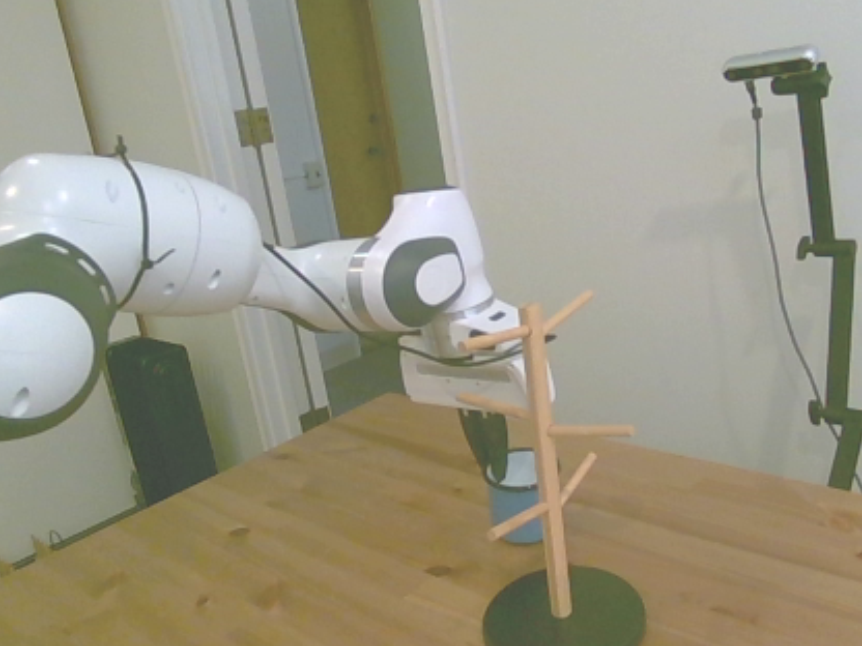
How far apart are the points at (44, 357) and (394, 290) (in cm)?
35.6
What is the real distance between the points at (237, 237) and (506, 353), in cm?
32.9
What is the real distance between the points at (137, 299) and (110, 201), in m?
0.07
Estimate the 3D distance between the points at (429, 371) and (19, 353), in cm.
54.4
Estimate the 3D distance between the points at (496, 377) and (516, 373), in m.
0.04
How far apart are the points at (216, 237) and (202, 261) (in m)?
0.02
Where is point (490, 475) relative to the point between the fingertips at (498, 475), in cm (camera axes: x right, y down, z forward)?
-0.9, -0.2, -0.8
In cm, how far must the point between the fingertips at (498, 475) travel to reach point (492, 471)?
1.7
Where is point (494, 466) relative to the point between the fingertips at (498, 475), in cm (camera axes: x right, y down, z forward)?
-0.4, -1.3, -1.8
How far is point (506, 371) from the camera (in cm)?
86.7
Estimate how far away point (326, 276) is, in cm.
80.1
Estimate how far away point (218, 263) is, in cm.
58.8
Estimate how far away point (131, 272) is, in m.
0.54
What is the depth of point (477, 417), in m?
0.93
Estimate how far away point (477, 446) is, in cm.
94.5
